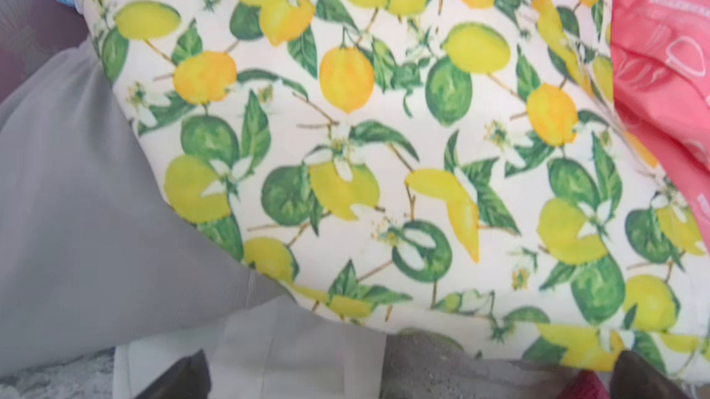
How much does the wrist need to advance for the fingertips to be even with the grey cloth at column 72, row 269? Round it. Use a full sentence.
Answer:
In the gripper's forward direction, the gap from the tips to the grey cloth at column 72, row 269 measures 7cm.
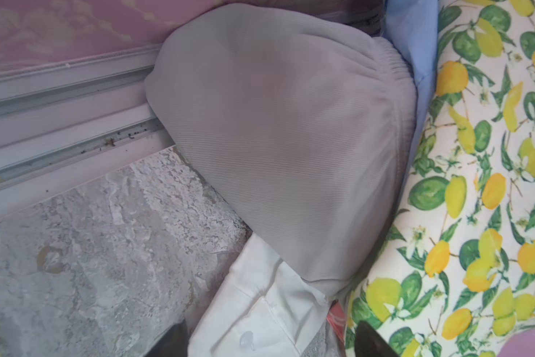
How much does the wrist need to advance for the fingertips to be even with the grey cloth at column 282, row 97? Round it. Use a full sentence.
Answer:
In the gripper's forward direction, the gap from the tips to the grey cloth at column 282, row 97 measures 12cm.
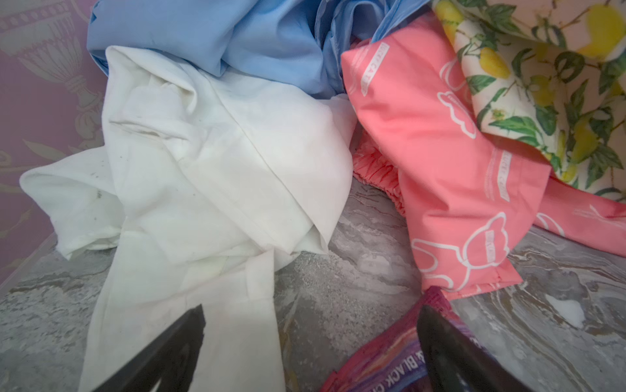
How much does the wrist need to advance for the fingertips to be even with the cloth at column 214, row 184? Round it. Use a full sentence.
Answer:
In the gripper's forward direction, the gap from the tips to the cloth at column 214, row 184 measures 7cm.
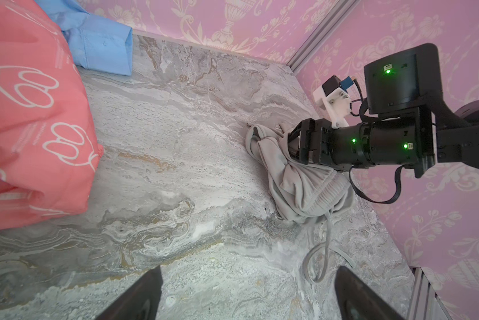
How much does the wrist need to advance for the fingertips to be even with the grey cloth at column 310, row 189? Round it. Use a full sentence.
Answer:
In the gripper's forward direction, the gap from the tips to the grey cloth at column 310, row 189 measures 21cm.
